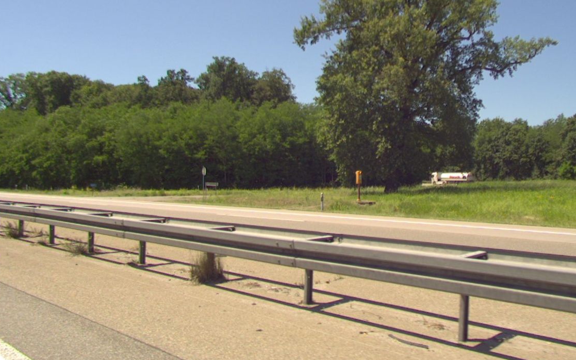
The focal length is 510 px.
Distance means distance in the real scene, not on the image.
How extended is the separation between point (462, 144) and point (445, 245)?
3496 cm

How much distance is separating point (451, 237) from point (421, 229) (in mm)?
3247

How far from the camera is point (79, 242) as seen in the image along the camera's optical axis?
39.9 feet

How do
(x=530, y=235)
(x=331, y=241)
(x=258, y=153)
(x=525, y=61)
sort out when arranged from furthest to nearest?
(x=258, y=153), (x=525, y=61), (x=530, y=235), (x=331, y=241)

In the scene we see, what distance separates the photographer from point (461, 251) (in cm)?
1107

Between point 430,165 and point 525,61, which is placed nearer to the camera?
point 525,61

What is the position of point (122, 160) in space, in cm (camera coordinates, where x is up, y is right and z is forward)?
(298, -2496, 8234)

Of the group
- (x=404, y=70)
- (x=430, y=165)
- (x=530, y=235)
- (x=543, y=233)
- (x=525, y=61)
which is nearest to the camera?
(x=530, y=235)

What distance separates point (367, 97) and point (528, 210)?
21545mm

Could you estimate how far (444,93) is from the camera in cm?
3748

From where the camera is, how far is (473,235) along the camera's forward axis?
51.2ft

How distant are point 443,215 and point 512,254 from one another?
669 inches

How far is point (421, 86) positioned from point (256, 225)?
26.0 metres

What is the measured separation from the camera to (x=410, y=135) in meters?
42.1

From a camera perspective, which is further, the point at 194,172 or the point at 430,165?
the point at 194,172

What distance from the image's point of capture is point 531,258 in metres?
9.92

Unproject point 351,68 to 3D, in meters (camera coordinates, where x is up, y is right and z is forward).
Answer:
(9.91, 5.93, 46.53)

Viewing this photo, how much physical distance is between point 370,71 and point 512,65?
40.0 feet

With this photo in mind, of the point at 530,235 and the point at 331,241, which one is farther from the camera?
the point at 530,235

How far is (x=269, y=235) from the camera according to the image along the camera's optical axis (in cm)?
1427

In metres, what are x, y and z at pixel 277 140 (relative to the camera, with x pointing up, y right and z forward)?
(6.07, -1.45, 80.61)

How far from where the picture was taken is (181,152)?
81994mm

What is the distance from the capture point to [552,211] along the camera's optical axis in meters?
25.5
